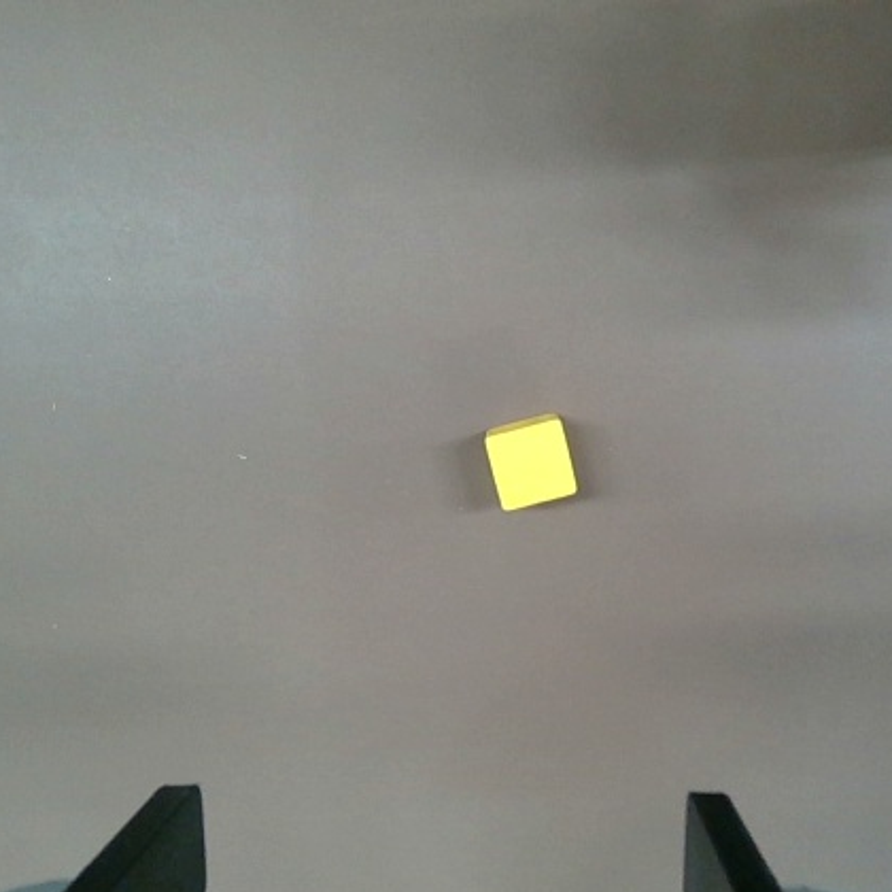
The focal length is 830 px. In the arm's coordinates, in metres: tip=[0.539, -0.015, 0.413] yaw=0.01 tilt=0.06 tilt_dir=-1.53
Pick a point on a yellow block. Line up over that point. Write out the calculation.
Yellow block: pixel (527, 451)
Where the gripper would land: (484, 496)
Gap right in the image ≈ 0.028 m
Gap up in the image ≈ 0.036 m
Image right, in the arm's axes = (cos(yaw), sin(yaw)) = (cos(0.01), sin(0.01)) = (1.000, 0.010)
Image up, in the arm's axes = (-sin(yaw), cos(yaw)) = (-0.010, 1.000)
Move = gap right × image right + gap up × image up = 0.028 × (1.000, 0.010) + 0.036 × (-0.010, 1.000) = (0.028, 0.036) m
Target = tip + move = (0.539, -0.015) + (0.028, 0.036) = (0.567, 0.021) m
Distance to move = √(0.028² + 0.036²) = 0.046 m
Lined up to begin with (within 0.02 m)? 0.046 ≥ 0.02, so no
